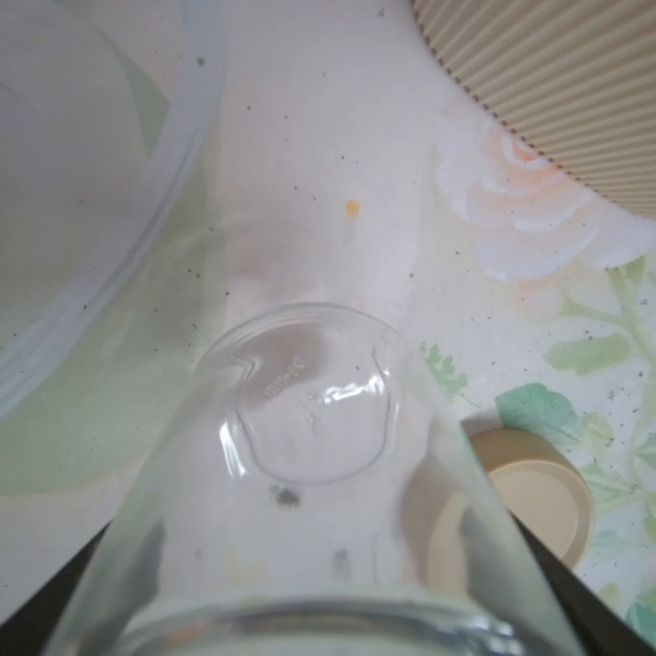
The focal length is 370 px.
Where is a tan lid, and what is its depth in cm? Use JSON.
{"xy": [540, 486], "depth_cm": 17.7}
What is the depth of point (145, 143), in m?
0.145
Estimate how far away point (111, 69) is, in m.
0.138
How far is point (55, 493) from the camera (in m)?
0.173
